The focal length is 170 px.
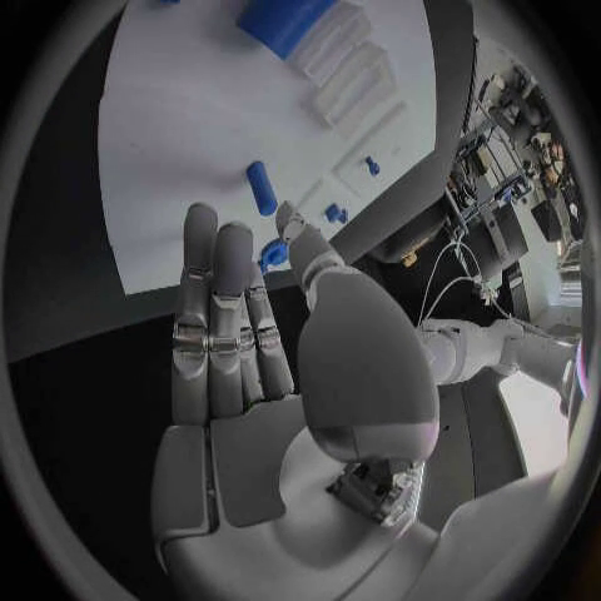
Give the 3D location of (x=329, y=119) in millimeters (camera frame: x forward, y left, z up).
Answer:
(120, -32, 134)

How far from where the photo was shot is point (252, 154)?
12.4 cm

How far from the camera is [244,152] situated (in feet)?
0.39

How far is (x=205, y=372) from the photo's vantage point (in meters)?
0.08

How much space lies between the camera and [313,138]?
13.4cm

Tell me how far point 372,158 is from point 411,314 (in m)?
2.90

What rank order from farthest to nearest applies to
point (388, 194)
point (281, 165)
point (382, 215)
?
point (382, 215)
point (388, 194)
point (281, 165)

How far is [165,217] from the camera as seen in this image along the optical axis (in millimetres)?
126

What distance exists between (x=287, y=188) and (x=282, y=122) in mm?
73

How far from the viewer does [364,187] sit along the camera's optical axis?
0.788ft

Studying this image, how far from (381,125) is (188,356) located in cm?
24.2

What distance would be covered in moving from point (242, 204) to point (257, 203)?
0.06 meters

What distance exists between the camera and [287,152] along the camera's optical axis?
5.41 inches

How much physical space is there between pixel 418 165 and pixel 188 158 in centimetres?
37.0

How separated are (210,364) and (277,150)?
150 millimetres

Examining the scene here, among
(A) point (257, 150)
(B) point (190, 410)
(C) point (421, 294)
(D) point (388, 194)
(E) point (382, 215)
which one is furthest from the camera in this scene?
(C) point (421, 294)

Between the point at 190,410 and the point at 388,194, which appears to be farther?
the point at 388,194

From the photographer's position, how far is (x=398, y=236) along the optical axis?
1.18m

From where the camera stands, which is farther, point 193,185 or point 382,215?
point 382,215

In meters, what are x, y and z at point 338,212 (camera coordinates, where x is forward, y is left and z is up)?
(0.239, -0.066, 0.107)

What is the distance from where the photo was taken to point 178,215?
0.442 feet

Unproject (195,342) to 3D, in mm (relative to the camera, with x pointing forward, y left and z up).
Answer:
(74, 50, -17)

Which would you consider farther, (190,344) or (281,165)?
(281,165)
